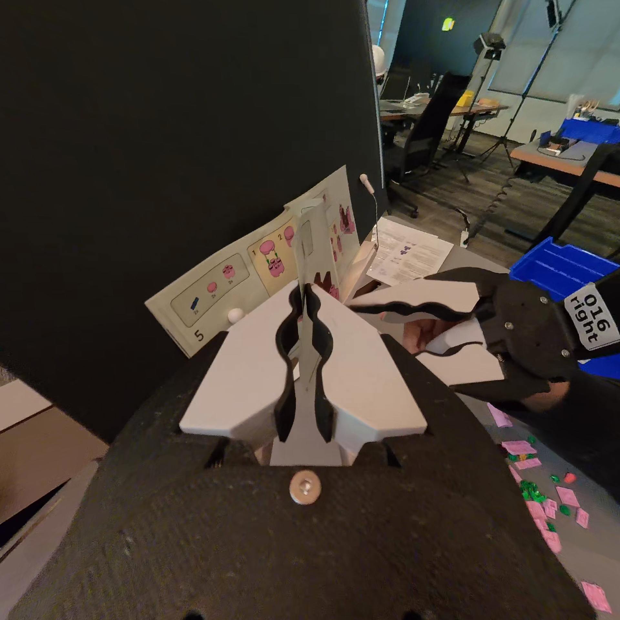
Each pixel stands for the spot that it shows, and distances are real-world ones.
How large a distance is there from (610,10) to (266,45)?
7.696 metres

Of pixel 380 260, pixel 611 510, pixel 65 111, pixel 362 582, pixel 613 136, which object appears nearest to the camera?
pixel 362 582

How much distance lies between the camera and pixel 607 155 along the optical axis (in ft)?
3.673

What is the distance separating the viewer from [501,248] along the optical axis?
2.175 meters

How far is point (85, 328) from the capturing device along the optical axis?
10.2cm

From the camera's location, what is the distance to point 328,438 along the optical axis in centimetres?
8.4

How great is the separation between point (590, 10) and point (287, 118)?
25.310 feet

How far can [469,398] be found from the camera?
1.218 ft

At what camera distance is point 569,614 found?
3.9 centimetres

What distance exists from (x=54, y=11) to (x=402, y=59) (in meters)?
7.047

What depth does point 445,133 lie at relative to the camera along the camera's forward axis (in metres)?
4.639

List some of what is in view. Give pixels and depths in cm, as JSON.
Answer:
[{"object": "printed sheet", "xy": [409, 255], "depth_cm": 62.3}, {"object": "blue bin", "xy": [563, 265], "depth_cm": 53.2}, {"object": "instruction booklet", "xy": [214, 285], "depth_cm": 15.1}, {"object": "cardboard box", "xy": [33, 453], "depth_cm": 27.0}]

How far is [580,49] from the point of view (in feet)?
14.633

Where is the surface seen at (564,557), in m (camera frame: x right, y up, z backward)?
(0.250, -0.243, -0.255)

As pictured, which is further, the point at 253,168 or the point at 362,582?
the point at 253,168

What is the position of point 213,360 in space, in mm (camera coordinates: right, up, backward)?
(-31, -16, -84)

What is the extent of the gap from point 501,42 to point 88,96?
423.3cm

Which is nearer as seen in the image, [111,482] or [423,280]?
[111,482]
